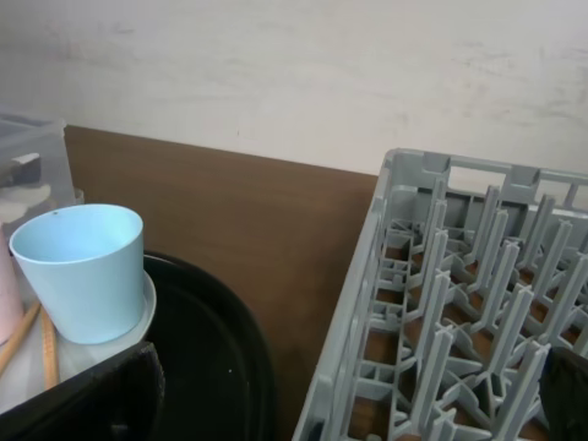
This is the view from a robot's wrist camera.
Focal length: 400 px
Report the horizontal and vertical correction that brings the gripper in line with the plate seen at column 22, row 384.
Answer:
Left by 0.220 m / down by 0.139 m.
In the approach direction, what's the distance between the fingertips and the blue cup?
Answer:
0.182 m.
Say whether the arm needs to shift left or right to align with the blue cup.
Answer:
Left.
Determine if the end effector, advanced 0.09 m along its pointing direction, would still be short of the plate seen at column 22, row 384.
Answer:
Yes.
